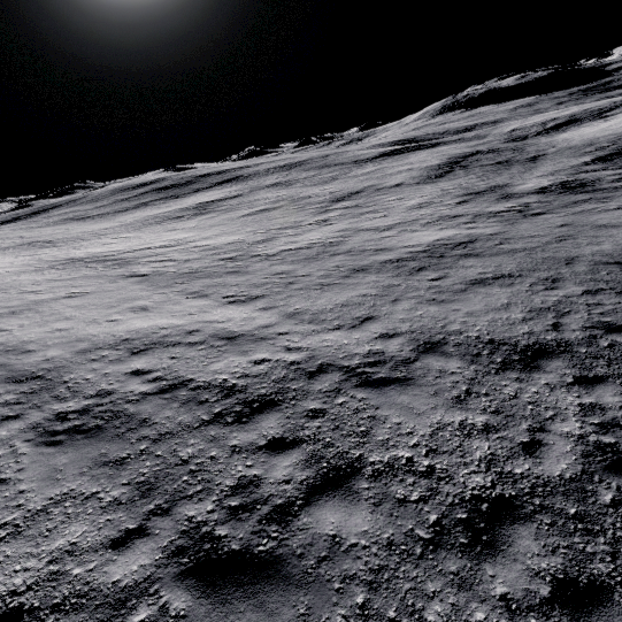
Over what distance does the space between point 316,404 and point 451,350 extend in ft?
11.2

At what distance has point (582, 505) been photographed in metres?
4.82

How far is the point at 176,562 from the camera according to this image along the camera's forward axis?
15.7 feet

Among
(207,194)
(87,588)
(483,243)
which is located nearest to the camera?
(87,588)

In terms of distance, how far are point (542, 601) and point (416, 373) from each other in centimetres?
414

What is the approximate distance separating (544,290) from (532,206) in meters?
10.1

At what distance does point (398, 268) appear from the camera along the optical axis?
13352mm

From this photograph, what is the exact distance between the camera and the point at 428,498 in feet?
16.8

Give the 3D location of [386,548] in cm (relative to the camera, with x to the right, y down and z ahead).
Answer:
(93, 288, 464)

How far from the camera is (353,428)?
21.3 ft

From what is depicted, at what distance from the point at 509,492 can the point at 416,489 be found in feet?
4.07

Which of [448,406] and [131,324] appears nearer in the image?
[448,406]

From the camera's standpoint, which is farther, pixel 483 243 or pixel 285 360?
pixel 483 243

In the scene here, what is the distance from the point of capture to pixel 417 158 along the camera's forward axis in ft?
143

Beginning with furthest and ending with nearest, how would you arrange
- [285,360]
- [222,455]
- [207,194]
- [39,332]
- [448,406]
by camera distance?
[207,194], [39,332], [285,360], [448,406], [222,455]

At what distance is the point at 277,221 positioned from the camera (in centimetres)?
2613

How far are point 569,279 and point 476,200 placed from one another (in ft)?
39.8

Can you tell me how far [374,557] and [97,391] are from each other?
6418 mm

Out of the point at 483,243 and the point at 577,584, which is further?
the point at 483,243

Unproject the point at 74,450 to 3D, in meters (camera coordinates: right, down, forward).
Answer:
(-3.99, 2.32, 6.56)

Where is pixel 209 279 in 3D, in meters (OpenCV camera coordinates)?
(-4.01, -1.28, 14.79)

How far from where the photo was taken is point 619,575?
4127 mm

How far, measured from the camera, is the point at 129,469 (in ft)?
20.0
